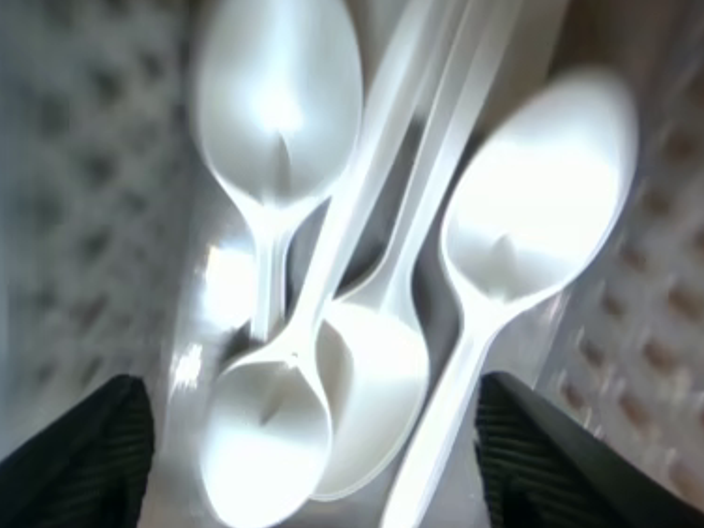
Along the hand's own axes, what displacement gets it to the white handle at (x=431, y=444)?
38 mm right, 70 mm down, 62 mm forward.

